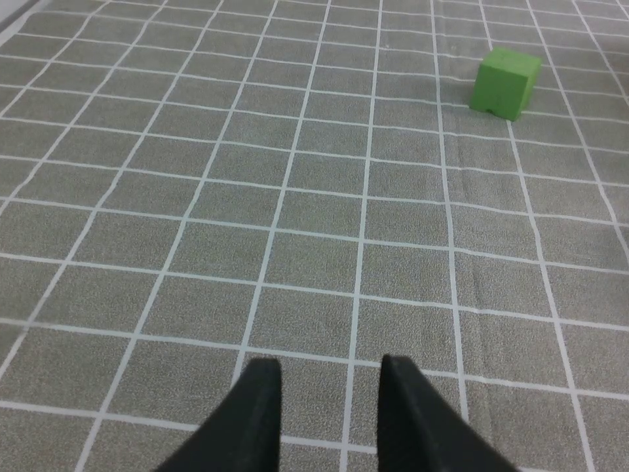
Operator: How far from the camera would you say pixel 451,71 is?
[A] 37 inches
[B] 19 inches
Robot: B
Operator: Distance from pixel 160,293 to pixel 404,375?
[A] 4 inches
[B] 15 inches
[C] 30 inches
[D] 8 inches
Robot: D
Operator: Pixel 143,271 or pixel 43,53, which one's closer?
[A] pixel 43,53
[B] pixel 143,271
Robot: B
Operator: Distance from camera: which is greater, pixel 184,430 or pixel 160,293?
[A] pixel 184,430
[B] pixel 160,293
Robot: B
